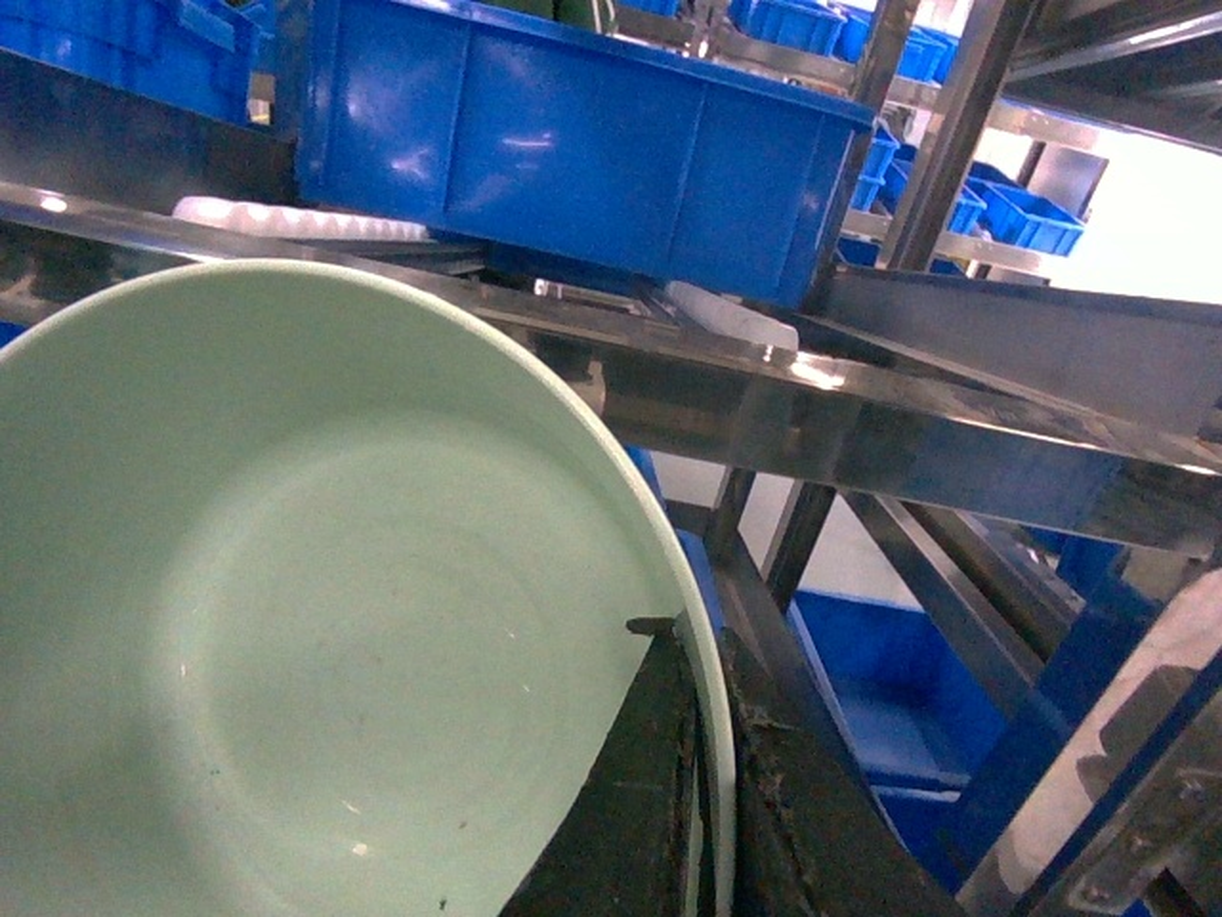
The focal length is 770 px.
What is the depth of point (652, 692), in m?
0.08
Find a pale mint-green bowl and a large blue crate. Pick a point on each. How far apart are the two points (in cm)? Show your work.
Pale mint-green bowl: pixel (329, 553), depth ≈ 12.8 cm
Large blue crate: pixel (461, 115), depth ≈ 60.9 cm
Gap in the image plane ≈ 31.0 cm
Depth gap = 60.9 - 12.8 = 48.1 cm
Straight-line distance = √(gap in the image plane² + depth gap²) = √(31.0² + 48.1²) = 57.2 cm
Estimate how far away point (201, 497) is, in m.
0.13
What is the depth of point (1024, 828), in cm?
39.6
